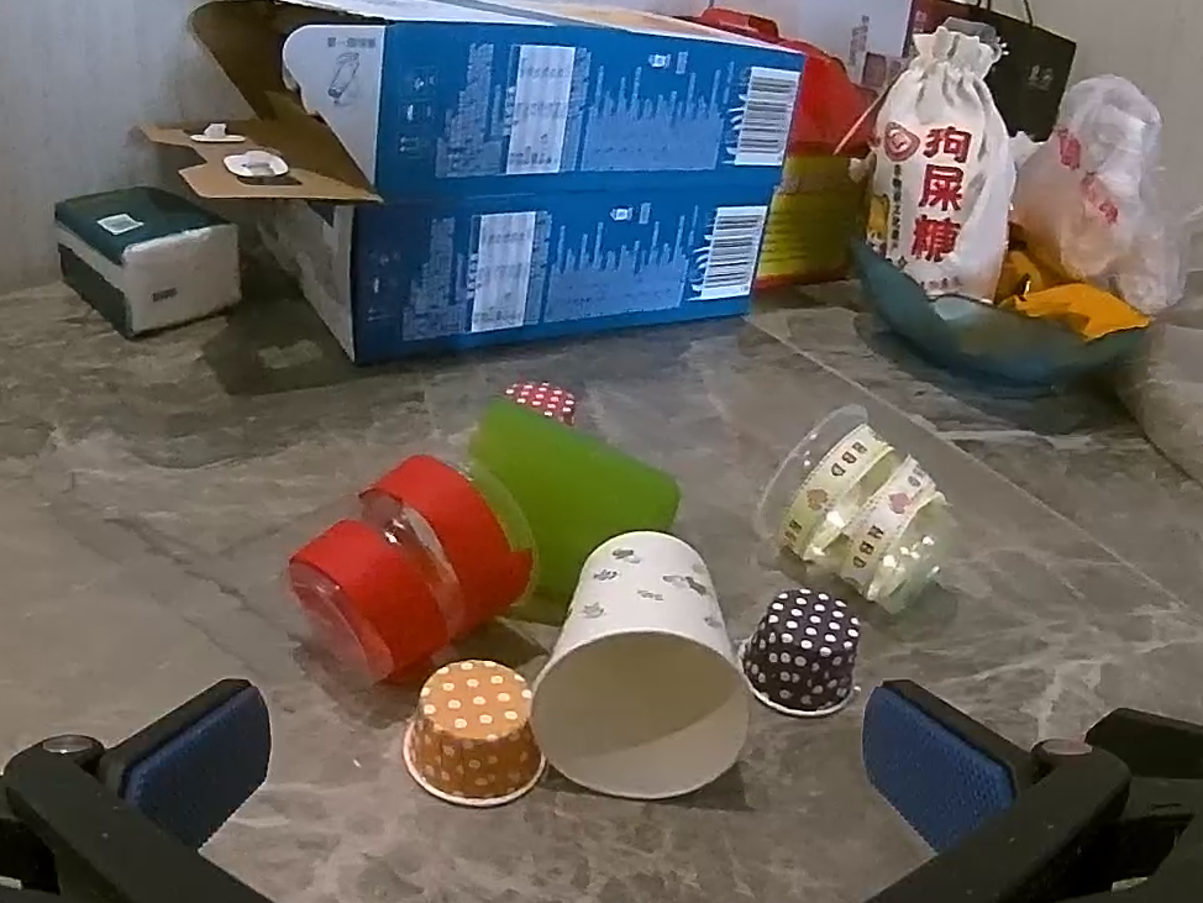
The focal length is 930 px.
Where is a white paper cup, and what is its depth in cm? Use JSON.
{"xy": [642, 696], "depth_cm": 28.0}
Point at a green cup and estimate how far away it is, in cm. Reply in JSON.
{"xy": [574, 484], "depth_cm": 35.3}
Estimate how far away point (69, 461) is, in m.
0.42
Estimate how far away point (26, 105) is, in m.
0.54
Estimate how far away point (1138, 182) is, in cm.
51.9
